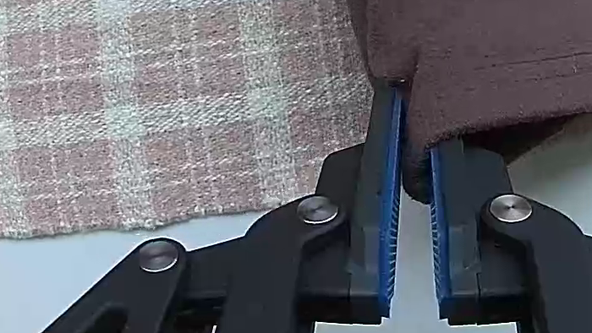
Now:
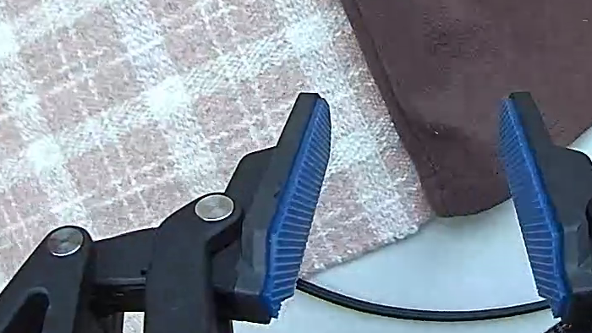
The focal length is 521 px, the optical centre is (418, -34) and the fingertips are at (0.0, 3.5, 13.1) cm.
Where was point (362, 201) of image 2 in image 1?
[258, 158]
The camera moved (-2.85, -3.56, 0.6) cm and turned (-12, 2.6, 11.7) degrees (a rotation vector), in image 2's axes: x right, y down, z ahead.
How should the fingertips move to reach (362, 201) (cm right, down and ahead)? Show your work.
Same point in image 1: (258, 158)
Lens distortion: significant, but it mostly cancels in the depth
With the camera's turn undone = (258, 158) rotated by (12, -2.6, -11.7) degrees = (272, 73)
Parallax in y = 73 − 201 = -128 px
Pixels from centre = 73 − (-34) = 107 px
Depth = (focal length × move down − pixels from centre × move ahead) ÷ parallax = (521 × (-3.56) − 107 × 0.6) ÷ (-128) = (-1854.76 − 64.2) ÷ (-128) = -1918.96 ÷ (-128) = 15.0 cm
Right of the camera ≈ -1.7 cm
Down from the camera ≈ 7.3 cm
From the fingertips = (right, down, depth) − fingertips = (-1.7, 7.3, 15.0) − (0.0, 3.5, 13.1) = (-1.7, 3.8, 1.9) cm
Would closing now pinch that exact spot? no
